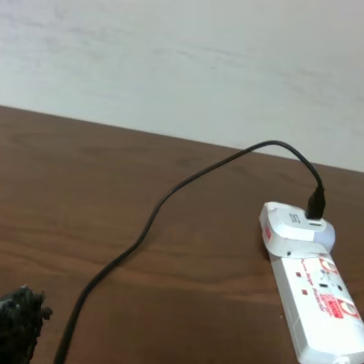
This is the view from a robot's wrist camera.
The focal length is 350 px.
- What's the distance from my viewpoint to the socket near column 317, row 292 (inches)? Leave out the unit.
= 12.1
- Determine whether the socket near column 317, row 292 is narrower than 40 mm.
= no
